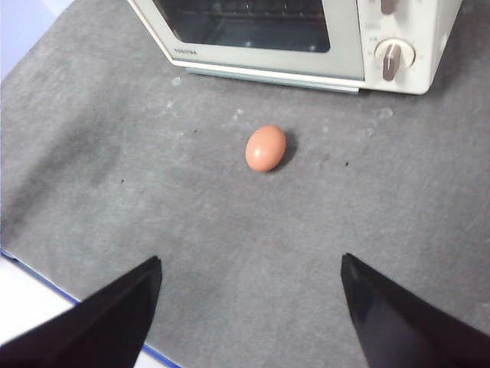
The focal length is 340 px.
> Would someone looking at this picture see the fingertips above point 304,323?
Yes.
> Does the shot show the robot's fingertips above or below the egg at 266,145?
Below.
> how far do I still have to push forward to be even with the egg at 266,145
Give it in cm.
27.0 centimetres.
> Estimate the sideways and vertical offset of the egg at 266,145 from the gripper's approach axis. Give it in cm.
1.6 centimetres right and 2.8 centimetres down.
